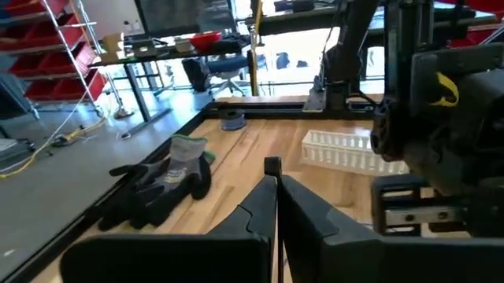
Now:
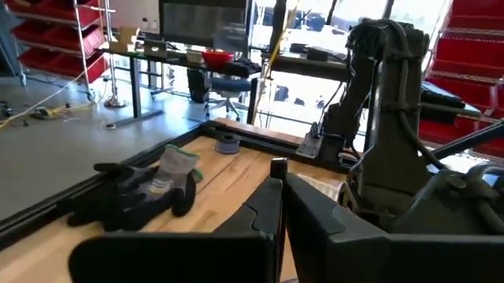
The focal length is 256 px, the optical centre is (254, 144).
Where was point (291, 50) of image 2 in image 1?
[277, 10]
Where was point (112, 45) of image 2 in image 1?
[103, 58]
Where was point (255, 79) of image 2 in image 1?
[249, 52]
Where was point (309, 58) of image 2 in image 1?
[296, 11]
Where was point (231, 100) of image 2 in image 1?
[233, 79]
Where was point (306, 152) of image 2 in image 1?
[313, 107]
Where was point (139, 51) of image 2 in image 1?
[130, 56]
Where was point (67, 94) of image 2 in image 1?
[78, 117]
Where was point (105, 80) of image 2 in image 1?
[107, 94]
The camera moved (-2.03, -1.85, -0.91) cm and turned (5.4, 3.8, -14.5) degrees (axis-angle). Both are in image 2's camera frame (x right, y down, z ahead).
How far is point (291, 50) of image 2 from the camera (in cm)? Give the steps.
In image 1: (277, 10)
Lens distortion: small
Corrected for the turn = (277, 10) rotated by (-5.4, -3.8, 14.5) degrees = (288, 47)
Shift in x = 288 - 291 = -3 px, too small to triangulate
Estimated depth ≈ 111.4 cm
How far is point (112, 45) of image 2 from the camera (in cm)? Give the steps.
In image 1: (103, 58)
Lens distortion: small
Corrected for the turn = (103, 58) rotated by (-5.4, -3.8, 14.5) degrees = (109, 44)
Shift in x = 109 - 112 = -3 px, too small to triangulate
Estimated depth ≈ 269.1 cm
